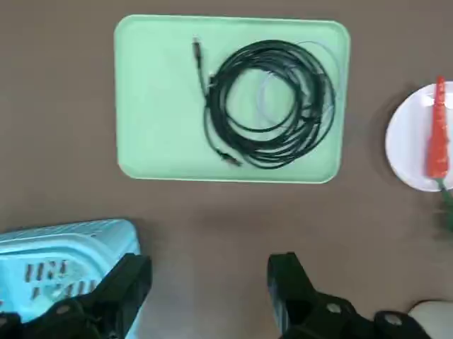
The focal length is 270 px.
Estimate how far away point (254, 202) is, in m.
0.489
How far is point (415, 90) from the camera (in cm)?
45.9
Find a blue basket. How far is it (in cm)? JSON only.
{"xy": [51, 264], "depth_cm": 50.8}
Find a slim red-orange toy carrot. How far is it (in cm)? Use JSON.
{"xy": [437, 146], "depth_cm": 45.4}
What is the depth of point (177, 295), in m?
0.516
